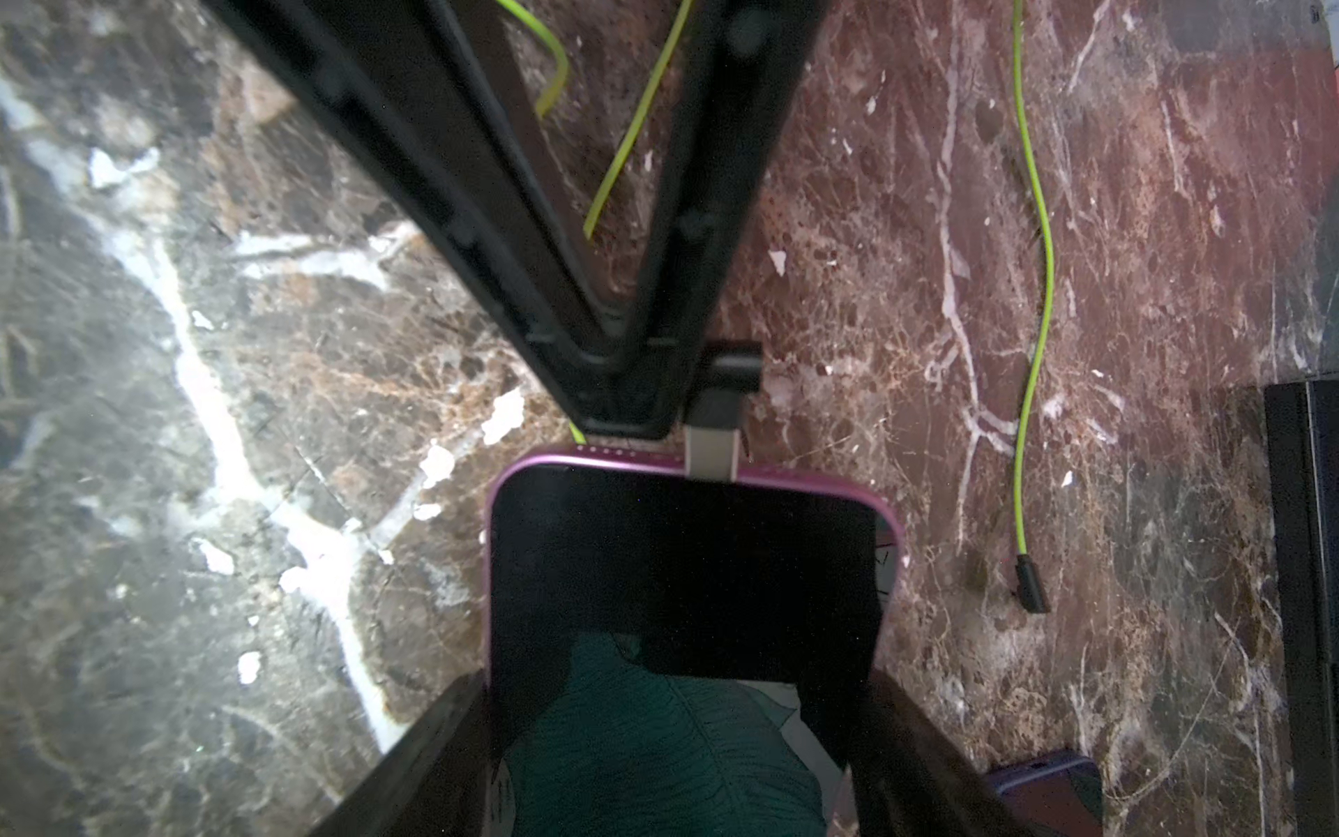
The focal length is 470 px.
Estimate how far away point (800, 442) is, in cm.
15.8
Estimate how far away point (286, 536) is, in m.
0.11
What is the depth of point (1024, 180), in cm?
19.9
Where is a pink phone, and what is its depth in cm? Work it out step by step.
Position in the image: (690, 602)
Opposite edges: (485, 641), (876, 641)
Size in the image = 876 - 485 = 391 px
Real size ≈ 6.9 cm
Distance from the camera = focal length × real size / size in the image = 470 × 6.9 / 391 = 8.3 cm
